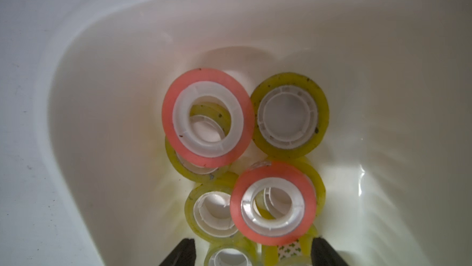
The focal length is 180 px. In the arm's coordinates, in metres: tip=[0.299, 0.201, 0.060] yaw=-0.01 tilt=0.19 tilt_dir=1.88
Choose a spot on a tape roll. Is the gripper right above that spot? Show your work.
Tape roll: at (289, 101)
Where the gripper would land: (252, 227)
Error right in the picture ≈ 0.021 m
Error up in the picture ≈ 0.069 m
Picture right, in the arm's axes = (cos(yaw), sin(yaw)) = (cos(-0.01), sin(-0.01)) = (1.000, -0.010)
Picture up, in the arm's axes = (-sin(yaw), cos(yaw)) = (0.010, 1.000)
Move = error right · picture right + error up · picture up = 0.021 · (1.000, -0.010) + 0.069 · (0.010, 1.000) = (0.022, 0.069) m
Target = tip + move = (0.299, 0.201) + (0.022, 0.069) = (0.321, 0.270) m
Distance to move = √(0.022² + 0.069²) = 0.072 m
Lined up (within 0.02 m)? 0.072 ≥ 0.02, so no
